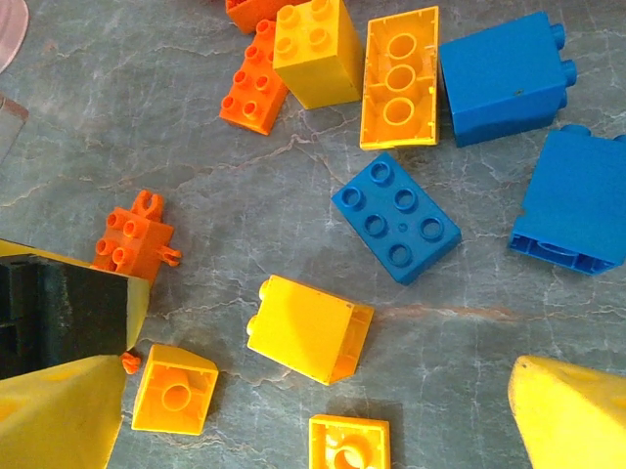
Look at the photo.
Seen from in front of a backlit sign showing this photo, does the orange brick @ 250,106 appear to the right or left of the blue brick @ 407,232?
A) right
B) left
B)
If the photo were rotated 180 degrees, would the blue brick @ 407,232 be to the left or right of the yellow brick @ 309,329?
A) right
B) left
B)
